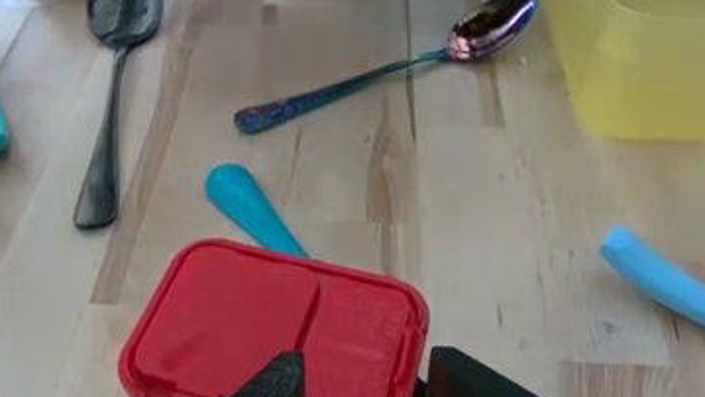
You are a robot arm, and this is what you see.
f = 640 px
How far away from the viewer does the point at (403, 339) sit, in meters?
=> 0.142m.
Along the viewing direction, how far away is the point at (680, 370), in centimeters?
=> 22.6cm.
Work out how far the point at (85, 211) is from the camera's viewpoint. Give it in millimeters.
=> 273mm.
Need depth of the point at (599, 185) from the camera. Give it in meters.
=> 0.290m.
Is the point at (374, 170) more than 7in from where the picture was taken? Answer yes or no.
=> Yes.
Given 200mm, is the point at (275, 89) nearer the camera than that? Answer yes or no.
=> No.
